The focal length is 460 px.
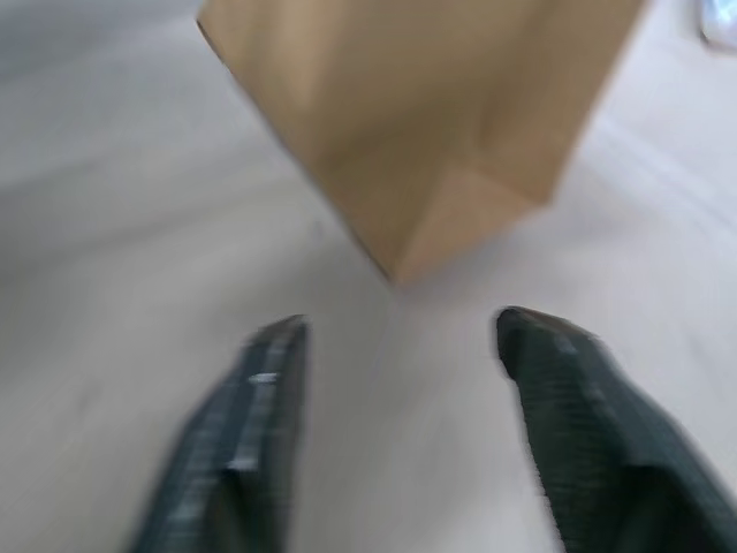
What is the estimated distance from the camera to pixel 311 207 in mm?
223

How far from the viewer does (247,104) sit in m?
0.261

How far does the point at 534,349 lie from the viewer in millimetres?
86

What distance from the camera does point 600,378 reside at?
69 mm

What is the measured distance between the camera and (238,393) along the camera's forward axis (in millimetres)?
68

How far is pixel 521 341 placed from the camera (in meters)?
0.092

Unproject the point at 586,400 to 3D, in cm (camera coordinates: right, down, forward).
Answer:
(3.3, 1.8, 6.7)

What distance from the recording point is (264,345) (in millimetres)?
80

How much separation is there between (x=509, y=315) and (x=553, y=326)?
1.7cm

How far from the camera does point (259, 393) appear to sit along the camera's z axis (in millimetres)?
68

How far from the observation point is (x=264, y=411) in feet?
0.212

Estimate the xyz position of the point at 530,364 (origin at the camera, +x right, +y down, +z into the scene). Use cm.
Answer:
(3.2, 1.7, 8.7)

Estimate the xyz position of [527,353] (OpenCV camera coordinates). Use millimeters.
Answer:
(32, 15, 89)
